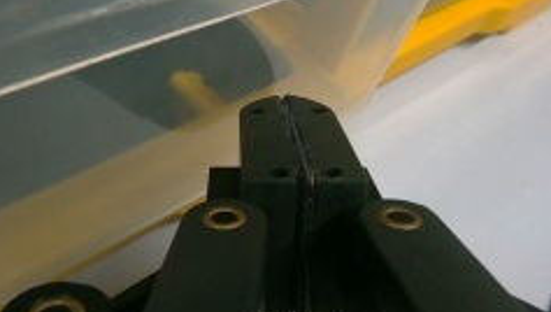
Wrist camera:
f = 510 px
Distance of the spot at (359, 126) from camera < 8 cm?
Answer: no
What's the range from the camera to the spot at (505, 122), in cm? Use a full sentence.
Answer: Measured from the camera, the spot at (505, 122) is 21.8 cm away.
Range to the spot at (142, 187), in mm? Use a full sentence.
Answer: The spot at (142, 187) is at a depth of 125 mm.
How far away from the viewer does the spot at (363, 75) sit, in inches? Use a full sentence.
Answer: In camera coordinates, the spot at (363, 75) has a depth of 7.0 in.
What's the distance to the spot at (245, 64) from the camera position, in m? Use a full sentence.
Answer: The distance between the lens and the spot at (245, 64) is 0.122 m.
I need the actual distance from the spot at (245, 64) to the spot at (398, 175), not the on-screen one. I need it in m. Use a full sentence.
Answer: Between the spot at (245, 64) and the spot at (398, 175), the distance is 0.085 m.
